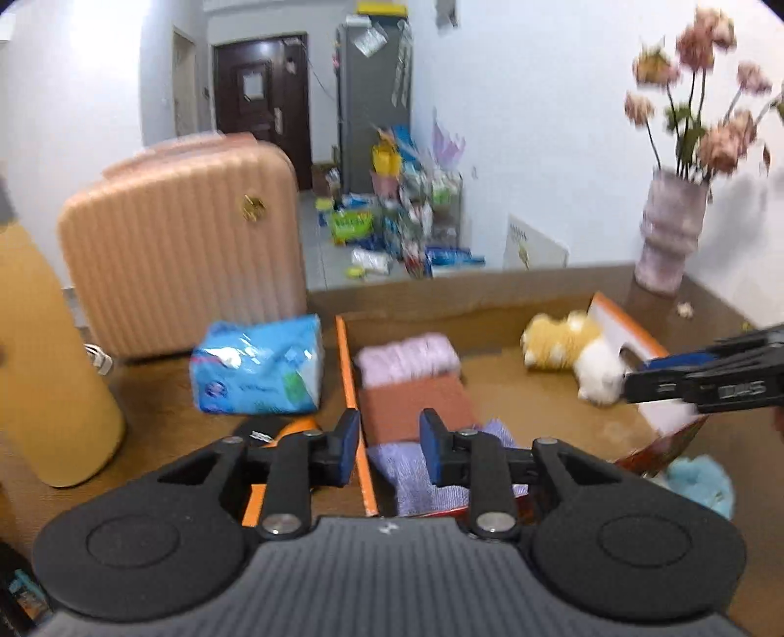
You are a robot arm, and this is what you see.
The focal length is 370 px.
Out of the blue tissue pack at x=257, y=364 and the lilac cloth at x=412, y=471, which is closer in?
The nearer one is the lilac cloth.

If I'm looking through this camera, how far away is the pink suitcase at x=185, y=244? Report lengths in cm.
The camera is 34.0 centimeters from the pink suitcase at x=185, y=244.

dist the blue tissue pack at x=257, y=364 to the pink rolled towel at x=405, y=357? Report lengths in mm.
Around 143 millimeters, point to point.

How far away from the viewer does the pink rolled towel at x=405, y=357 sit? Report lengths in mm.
About 360 millimeters.

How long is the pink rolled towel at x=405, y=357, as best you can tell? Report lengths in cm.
I'd put the pink rolled towel at x=405, y=357 at 9.6 centimeters.

